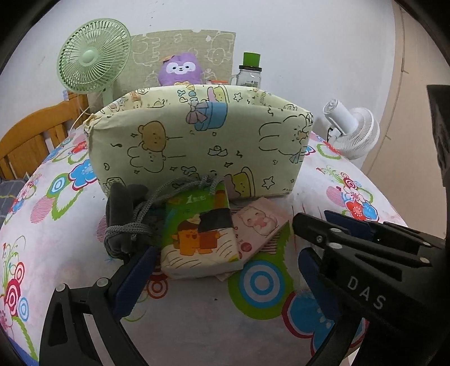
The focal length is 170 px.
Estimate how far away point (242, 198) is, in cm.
18.0
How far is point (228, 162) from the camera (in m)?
0.144
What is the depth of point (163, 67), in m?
0.410
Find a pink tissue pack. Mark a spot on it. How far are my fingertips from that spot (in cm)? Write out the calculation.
Where the fingertips would meet: at (226, 241), depth ~ 13.1 cm
Pink tissue pack: at (260, 220), depth ~ 15.5 cm
Forward = object depth - fingertip depth = 15.5 - 13.1 = 2.4 cm
Right of the fingertips ~ 3.1 cm
Down from the fingertips ~ -1.3 cm
Total distance = sqrt(forward**2 + right**2 + down**2) = sqrt(2.4**2 + 3.1**2 + (-1.3)**2) = 4.1 cm
